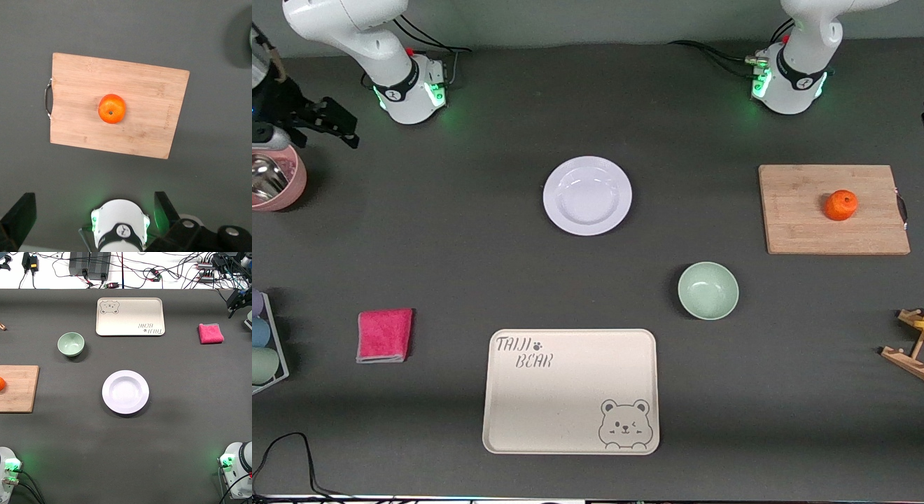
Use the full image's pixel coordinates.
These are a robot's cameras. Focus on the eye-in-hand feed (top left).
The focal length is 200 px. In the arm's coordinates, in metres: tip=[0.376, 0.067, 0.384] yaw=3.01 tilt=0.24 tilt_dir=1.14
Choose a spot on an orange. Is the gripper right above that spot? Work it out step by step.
Orange: at (112, 108)
Going straight down, the gripper lands at: (113, 112)
Offset right in the picture ≈ -0.003 m
Offset up in the picture ≈ 0.008 m
Picture right, in the arm's axes = (cos(yaw), sin(yaw)) = (cos(3.01), sin(3.01)) = (-0.991, 0.131)
Picture up, in the arm's axes = (-sin(yaw), cos(yaw)) = (-0.131, -0.991)
Move = offset right × picture right + offset up × picture up = -0.003 × (-0.991, 0.131) + 0.008 × (-0.131, -0.991) = (0.002, -0.008) m
Target = tip + move = (0.376, 0.067) + (0.002, -0.008) = (0.378, 0.059) m
Length of the move = √(0.002² + (-0.008)²) = 0.008 m
Lined up (within 0.02 m)? 0.008 < 0.02, so yes
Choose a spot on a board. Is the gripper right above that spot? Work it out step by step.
Board: at (149, 89)
Going straight down, the gripper lands at: (113, 112)
Offset right in the picture ≈ 0.085 m
Offset up in the picture ≈ 0.043 m
Picture right, in the arm's axes = (cos(yaw), sin(yaw)) = (cos(3.01), sin(3.01)) = (-0.991, 0.131)
Picture up, in the arm's axes = (-sin(yaw), cos(yaw)) = (-0.131, -0.991)
Move = offset right × picture right + offset up × picture up = 0.085 × (-0.991, 0.131) + 0.043 × (-0.131, -0.991) = (-0.090, -0.031) m
Target = tip + move = (0.376, 0.067) + (-0.090, -0.031) = (0.286, 0.036) m
Length of the move = √((-0.090)² + (-0.031)²) = 0.095 m
Lined up (within 0.02 m)? 0.095 ≥ 0.02, so no
